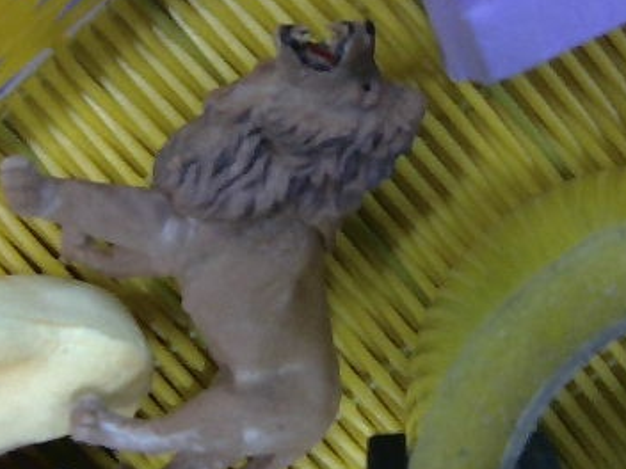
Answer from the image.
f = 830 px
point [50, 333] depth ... 168 millimeters
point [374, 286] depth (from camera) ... 192 millimeters
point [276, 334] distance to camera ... 166 millimeters
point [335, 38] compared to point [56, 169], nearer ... point [335, 38]
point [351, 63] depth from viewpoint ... 153 millimeters
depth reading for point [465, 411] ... 132 millimeters
